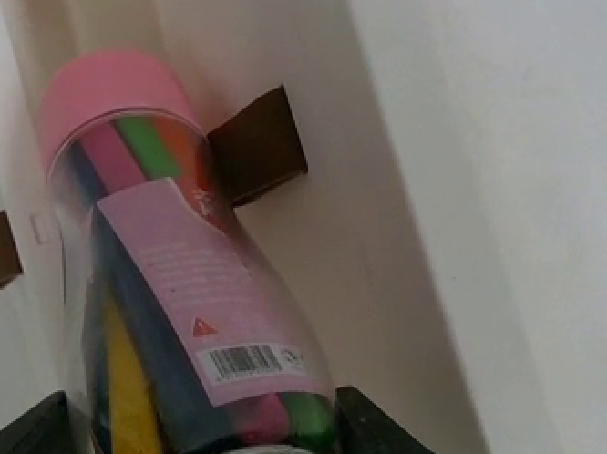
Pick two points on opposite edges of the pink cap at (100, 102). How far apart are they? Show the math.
Physical size: about 3.5 cm
Edge pixels: (39, 120), (177, 80)
Size in the image = sqrt((177 - 39)^2 + (120 - 80)^2) = 144 px
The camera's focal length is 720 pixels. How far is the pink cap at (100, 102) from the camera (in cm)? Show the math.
Depth = focal length * physical size / size in the image = 720 * 3.5 / 144 = 17.5 cm
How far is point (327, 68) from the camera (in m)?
0.141
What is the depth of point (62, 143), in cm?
16.4
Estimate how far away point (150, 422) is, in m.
0.115
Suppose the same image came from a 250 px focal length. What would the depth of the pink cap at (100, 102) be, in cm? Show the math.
Depth = focal length * physical size / size in the image = 250 * 3.5 / 144 = 6.1 cm
